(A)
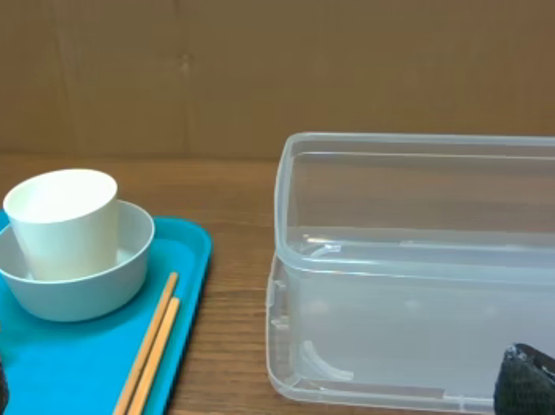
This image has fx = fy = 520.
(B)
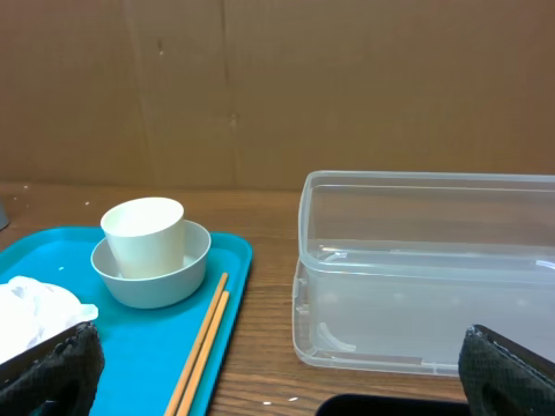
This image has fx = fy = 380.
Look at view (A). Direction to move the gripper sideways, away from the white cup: right.
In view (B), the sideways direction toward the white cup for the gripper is left.
